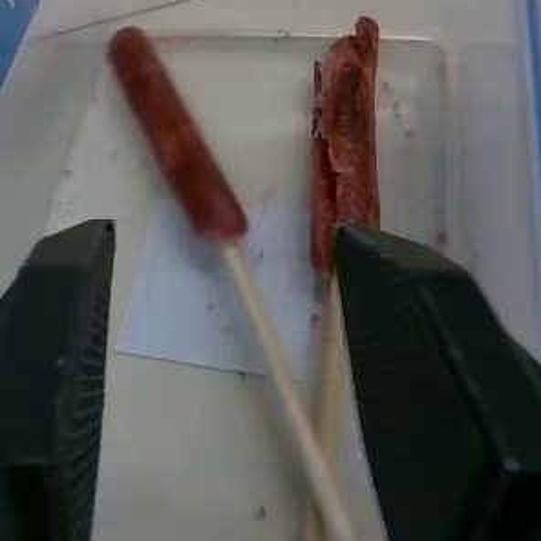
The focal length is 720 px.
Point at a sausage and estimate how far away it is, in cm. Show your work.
Pixel: (185, 161)
Edges: (153, 149), (194, 126)
Span in pixels = √((194 - 153)² + (149 - 126)²) = 47 px
Physical span ≈ 1.5 cm
Distance = focal length × physical span / span in pixels = 720 × 1.5 / 47 = 23.0 cm
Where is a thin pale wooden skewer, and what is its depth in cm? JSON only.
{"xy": [254, 304], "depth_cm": 19.1}
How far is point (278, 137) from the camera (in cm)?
22.7
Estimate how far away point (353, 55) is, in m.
0.229
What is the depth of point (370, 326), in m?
0.086
